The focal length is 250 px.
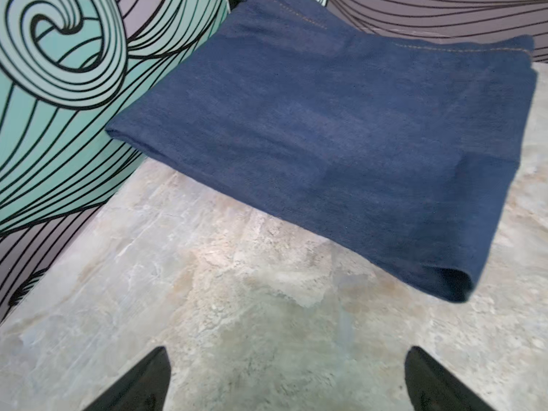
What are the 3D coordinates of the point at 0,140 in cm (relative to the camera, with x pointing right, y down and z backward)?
(-20.3, -4.5, -19.7)

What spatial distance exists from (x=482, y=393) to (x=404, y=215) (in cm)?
9.6

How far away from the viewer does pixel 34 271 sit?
233 millimetres

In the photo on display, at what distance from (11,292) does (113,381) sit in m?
0.154

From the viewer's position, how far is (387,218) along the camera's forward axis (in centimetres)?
15.4

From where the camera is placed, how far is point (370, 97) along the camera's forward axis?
22.2 centimetres

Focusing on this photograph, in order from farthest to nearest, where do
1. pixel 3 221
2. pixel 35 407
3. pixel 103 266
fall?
pixel 3 221 → pixel 103 266 → pixel 35 407

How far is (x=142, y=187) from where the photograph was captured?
226mm

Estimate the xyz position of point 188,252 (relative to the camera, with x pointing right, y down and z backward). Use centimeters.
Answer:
(-6.3, 3.3, -18.6)

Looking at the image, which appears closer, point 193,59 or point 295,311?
point 295,311

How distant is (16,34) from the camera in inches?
7.58

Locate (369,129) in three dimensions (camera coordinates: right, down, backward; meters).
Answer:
(0.083, -0.060, -0.209)

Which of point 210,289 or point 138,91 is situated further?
point 138,91

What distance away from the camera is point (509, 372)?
4.91 inches

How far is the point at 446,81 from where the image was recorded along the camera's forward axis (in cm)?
20.5

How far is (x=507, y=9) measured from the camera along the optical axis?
27.0 centimetres

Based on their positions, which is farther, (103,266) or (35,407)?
(103,266)

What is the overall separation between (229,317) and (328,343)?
63 mm

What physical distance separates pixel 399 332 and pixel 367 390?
3.6 centimetres

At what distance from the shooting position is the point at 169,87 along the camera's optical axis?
0.253 m

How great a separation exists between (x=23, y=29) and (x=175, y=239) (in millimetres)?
181

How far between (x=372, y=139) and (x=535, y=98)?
0.194 metres

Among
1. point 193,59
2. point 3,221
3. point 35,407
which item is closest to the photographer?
point 35,407
